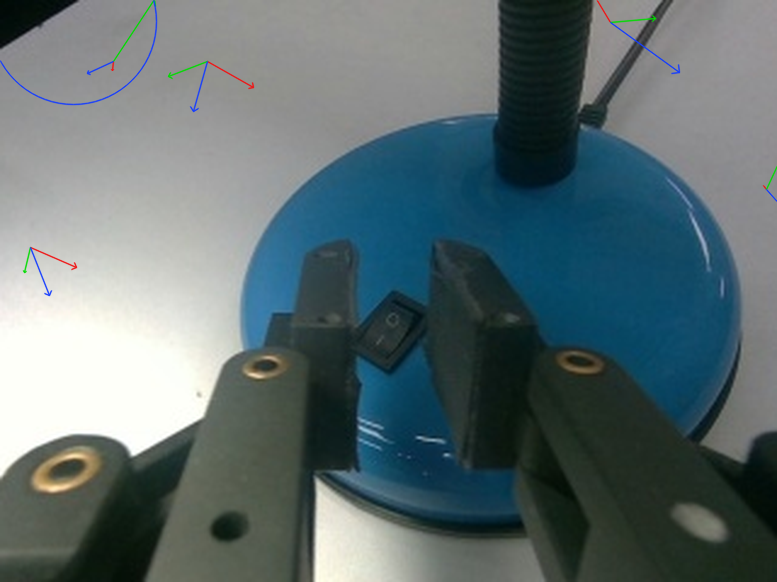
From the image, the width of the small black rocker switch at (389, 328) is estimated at 1.4 centimetres.
